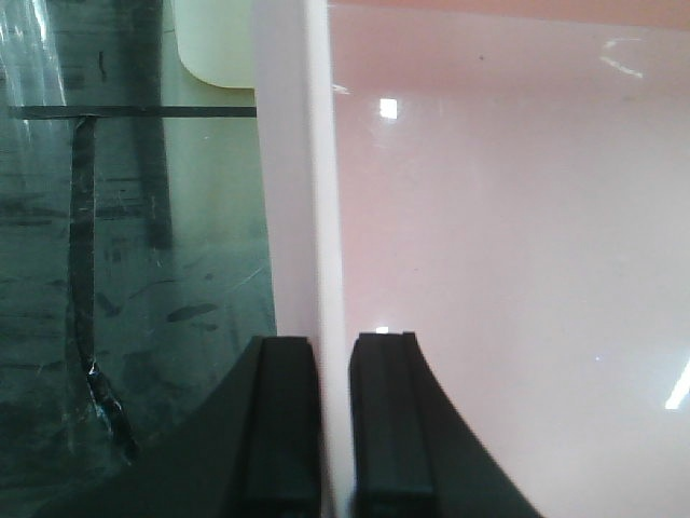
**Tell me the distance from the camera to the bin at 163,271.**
15.1 in

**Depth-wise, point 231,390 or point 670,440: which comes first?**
point 231,390

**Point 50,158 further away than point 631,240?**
yes

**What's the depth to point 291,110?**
4.9 in

